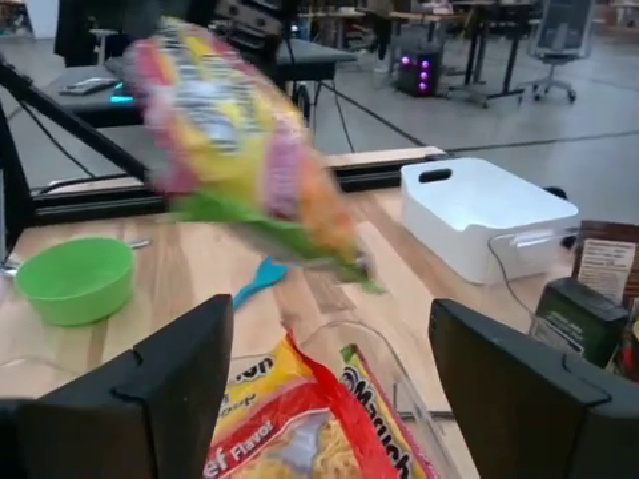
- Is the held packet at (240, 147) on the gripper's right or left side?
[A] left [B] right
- A
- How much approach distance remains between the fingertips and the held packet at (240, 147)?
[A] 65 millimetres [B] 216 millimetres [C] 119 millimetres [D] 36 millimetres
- A
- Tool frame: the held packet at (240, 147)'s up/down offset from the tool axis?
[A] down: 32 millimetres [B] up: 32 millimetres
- B
